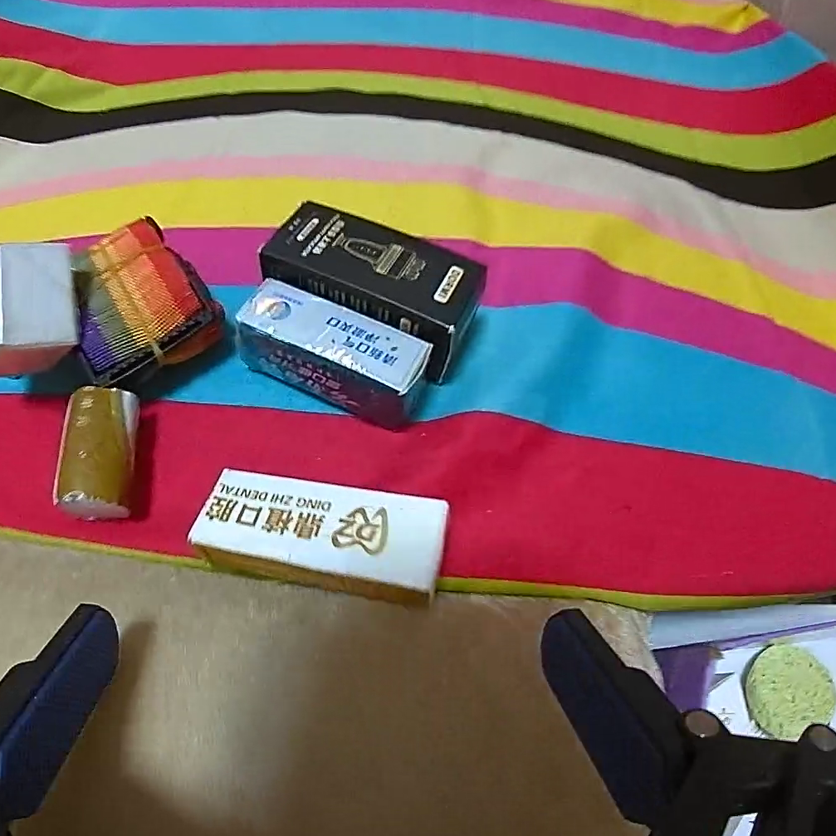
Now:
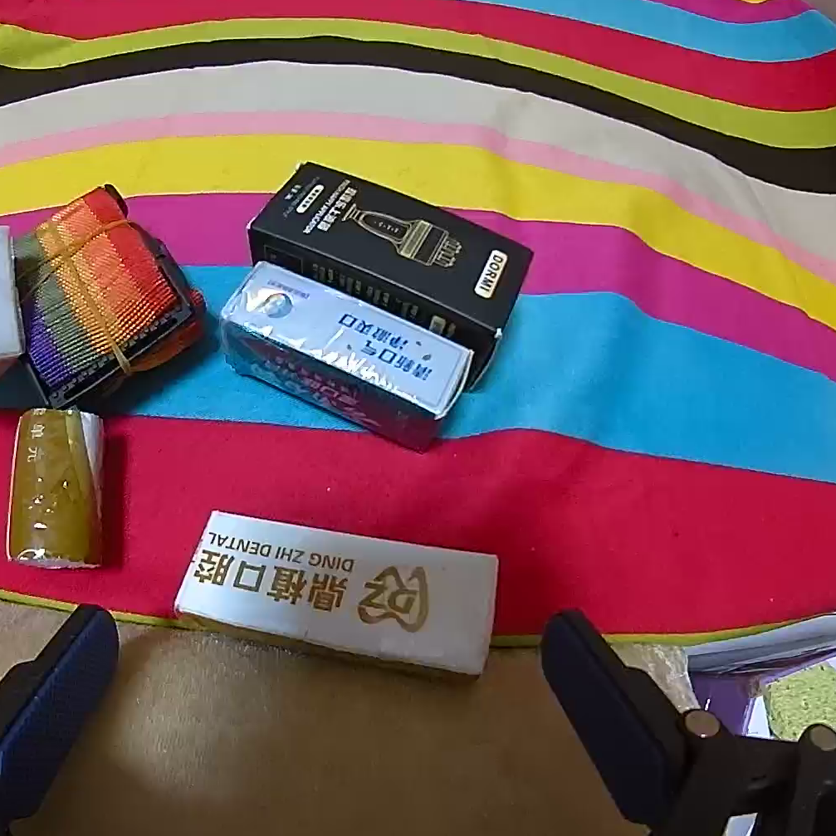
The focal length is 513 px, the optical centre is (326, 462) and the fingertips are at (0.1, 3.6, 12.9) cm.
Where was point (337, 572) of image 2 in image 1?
[317, 511]
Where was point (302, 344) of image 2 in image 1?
[297, 340]
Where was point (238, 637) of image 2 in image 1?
[237, 568]
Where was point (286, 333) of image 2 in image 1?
[285, 331]
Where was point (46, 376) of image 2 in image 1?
[95, 363]
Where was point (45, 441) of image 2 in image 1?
[92, 410]
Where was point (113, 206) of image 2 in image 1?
[152, 234]
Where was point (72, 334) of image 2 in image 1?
[118, 331]
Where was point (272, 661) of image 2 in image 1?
[264, 586]
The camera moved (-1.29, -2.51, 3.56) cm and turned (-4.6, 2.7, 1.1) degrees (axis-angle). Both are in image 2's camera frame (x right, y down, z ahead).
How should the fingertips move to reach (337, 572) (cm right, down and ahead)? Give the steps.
Match in image 1: (317, 511)
Lens distortion: small
Without the rotation = (317, 511) rotated by (4.6, -2.7, -1.1) degrees = (293, 470)
Shift in y = 470 − 572 = -102 px
Pixels from centre = 470 − 462 = 8 px
Depth = (focal length × move down − pixels from centre × move ahead) / shift = (513 × (-2.51) − 8 × 3.56) / (-102) = (-1287.63 − 28.48) / (-102) = -1316.11 / (-102) = 12.9 cm
Right of the camera = (x − centre x) × depth / focal length = (337 − 326) × 12.9 / 513 = 0.3 cm
Down from the camera = (y − centre y) × depth / focal length = (572 − 462) × 12.9 / 513 = 2.8 cm
Offset = (right, down, depth) − fingertips = (0.3, 2.8, 12.9) − (0.1, 3.6, 12.9) = (0.2, -0.8, 0.0) cm
Between the fingers? yes
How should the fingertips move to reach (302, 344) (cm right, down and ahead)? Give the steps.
Match in image 1: (297, 340)
Lens distortion: small
Without the rotation = (297, 340) rotated by (4.6, -2.7, -1.1) degrees = (269, 296)
Shift in y = 296 − 344 = -48 px
Pixels from centre = 296 − 462 = -166 px
Depth = (focal length × move down − pixels from centre × move ahead) / shift = (513 × (-2.51) − (-166) × 3.56) / (-48) = (-1287.63 − (-590.96)) / (-48) = -696.67 / (-48) = 14.5 cm
Right of the camera = (x − centre x) × depth / focal length = (302 − 326) × 14.5 / 513 = -0.7 cm
Down from the camera = (y − centre y) × depth / focal length = (344 − 462) × 14.5 / 513 = -3.3 cm
Offset = (right, down, depth) − fingertips = (-0.7, -3.3, 14.5) − (0.1, 3.6, 12.9) = (-0.8, -6.9, 1.6) cm
Between the fingers? no
